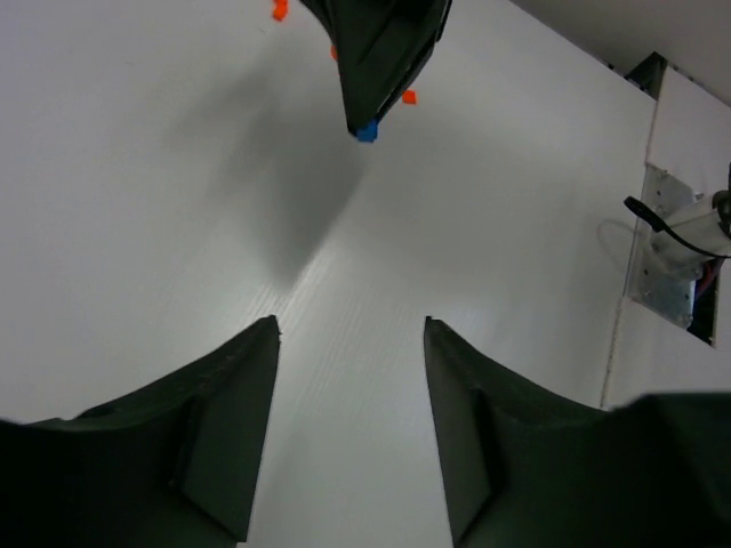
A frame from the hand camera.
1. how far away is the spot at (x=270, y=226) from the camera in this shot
39.2 cm
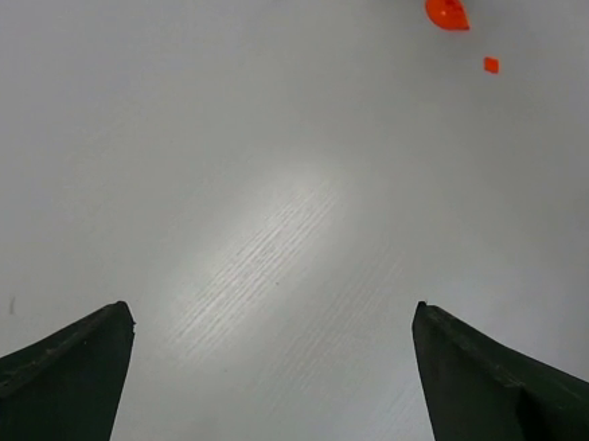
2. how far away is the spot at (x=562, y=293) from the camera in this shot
50.8 cm
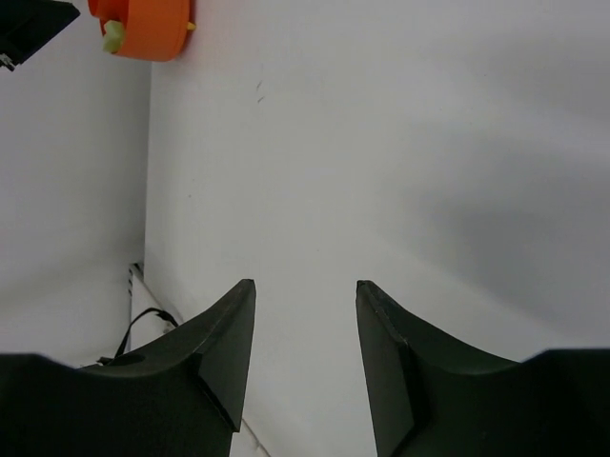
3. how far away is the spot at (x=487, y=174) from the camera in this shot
26.5 cm
